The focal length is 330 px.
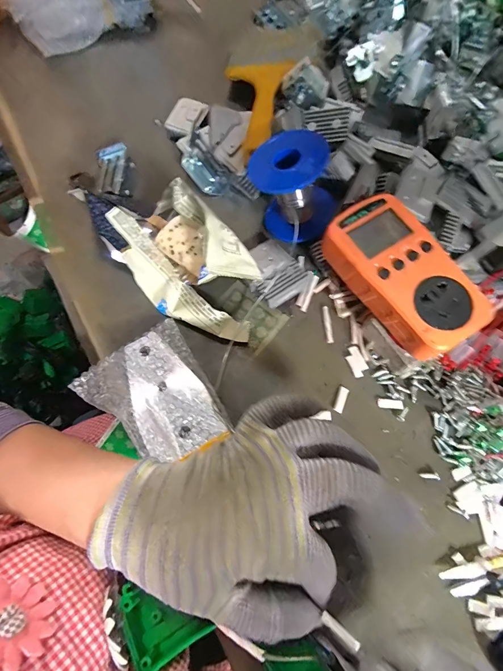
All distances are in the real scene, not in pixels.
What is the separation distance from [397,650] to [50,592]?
0.180 metres

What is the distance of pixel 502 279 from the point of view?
0.278 m

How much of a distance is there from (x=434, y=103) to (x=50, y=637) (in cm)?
51.0

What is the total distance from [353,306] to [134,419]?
0.208 meters

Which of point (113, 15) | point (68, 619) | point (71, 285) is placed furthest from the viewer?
point (113, 15)

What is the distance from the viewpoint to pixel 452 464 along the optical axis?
0.269 metres

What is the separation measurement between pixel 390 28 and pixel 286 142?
22.0 centimetres

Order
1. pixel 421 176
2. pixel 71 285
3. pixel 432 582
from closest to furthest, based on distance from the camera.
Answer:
1. pixel 432 582
2. pixel 421 176
3. pixel 71 285

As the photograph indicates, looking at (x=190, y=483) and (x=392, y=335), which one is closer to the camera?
(x=190, y=483)

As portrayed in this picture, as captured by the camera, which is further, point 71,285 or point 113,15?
point 113,15

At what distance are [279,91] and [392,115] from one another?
0.404 feet

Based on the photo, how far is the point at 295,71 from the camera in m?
0.316

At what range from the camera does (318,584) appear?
175 mm

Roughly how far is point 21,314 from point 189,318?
761mm

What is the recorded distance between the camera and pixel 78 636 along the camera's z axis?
174 millimetres

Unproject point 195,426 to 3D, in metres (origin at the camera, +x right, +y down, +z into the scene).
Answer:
(-0.042, 0.069, 0.253)

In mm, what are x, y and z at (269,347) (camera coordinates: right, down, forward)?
(16, 11, 295)

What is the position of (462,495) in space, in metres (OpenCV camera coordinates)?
(0.166, 0.126, 0.262)

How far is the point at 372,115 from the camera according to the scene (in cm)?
35.4

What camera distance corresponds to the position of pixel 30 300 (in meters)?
0.856

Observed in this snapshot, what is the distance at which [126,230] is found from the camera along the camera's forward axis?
292mm

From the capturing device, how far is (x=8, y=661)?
14.9cm

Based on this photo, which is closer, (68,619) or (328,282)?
(68,619)
